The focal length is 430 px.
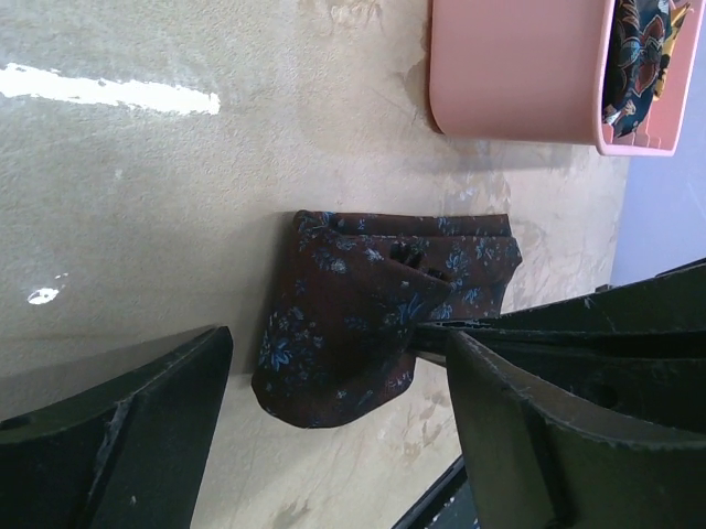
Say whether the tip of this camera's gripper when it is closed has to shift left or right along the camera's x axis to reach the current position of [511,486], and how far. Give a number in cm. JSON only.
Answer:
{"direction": "right", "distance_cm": 3.9}

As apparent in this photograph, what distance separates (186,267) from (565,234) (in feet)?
1.409

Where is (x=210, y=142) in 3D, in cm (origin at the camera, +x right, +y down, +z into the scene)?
(-4.8, -4.0, 13.6)

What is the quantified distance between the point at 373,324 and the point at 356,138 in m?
0.085

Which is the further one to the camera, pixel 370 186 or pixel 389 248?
pixel 370 186

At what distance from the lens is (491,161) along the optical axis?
0.962 feet

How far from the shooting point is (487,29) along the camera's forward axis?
7.42 inches

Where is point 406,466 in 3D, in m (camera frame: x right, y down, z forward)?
(0.030, 0.128, 0.275)

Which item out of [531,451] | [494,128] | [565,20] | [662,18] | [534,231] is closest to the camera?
[531,451]

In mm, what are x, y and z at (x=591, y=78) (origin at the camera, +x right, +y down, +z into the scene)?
(88, -72, 161)

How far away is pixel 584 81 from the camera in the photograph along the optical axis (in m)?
0.163

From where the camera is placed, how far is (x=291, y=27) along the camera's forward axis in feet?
0.497

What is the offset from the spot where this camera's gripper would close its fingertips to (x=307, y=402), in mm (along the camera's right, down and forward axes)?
(-11, 23, 4)

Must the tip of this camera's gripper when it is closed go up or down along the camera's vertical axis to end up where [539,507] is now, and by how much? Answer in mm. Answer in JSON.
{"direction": "down", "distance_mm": 17}

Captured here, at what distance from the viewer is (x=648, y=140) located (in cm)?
29.7

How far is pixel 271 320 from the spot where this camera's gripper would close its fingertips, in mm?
25

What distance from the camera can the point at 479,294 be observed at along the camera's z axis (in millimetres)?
228

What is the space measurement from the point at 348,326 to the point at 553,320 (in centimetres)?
7.3

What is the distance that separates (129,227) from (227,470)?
10.0cm

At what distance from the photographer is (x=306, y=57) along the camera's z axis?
0.159m

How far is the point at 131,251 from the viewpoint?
0.123 metres

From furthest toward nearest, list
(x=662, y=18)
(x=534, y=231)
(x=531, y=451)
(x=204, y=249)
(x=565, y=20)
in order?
(x=534, y=231) → (x=662, y=18) → (x=565, y=20) → (x=204, y=249) → (x=531, y=451)

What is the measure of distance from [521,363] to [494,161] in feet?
0.599

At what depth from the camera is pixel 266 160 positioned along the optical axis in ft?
0.503

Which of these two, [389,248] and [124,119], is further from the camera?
[389,248]

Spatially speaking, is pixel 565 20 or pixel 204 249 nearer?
pixel 204 249

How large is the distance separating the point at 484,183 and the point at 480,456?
21.8 centimetres
